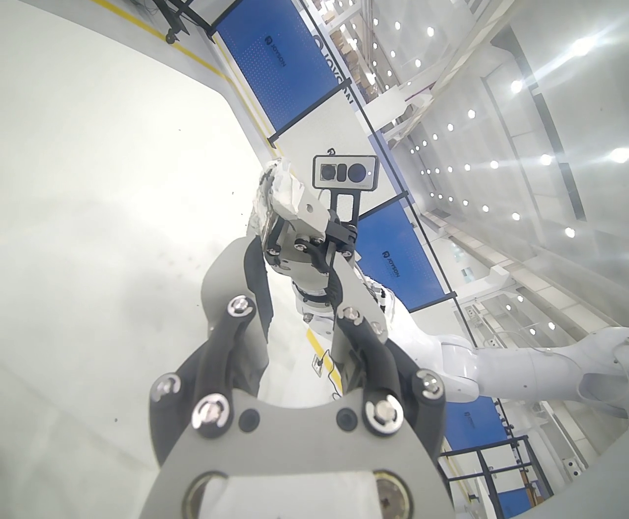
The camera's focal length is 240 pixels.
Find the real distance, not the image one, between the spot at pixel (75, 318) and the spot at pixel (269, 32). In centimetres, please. 328.6 cm
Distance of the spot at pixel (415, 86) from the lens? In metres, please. 5.862 m from the camera.
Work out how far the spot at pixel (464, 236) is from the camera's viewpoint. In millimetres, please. Depth: 6557 mm.
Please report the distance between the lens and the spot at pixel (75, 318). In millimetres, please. It's roughly 173 mm from the lens.
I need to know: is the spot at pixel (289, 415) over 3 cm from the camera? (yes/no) yes
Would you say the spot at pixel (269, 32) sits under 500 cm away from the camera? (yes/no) yes
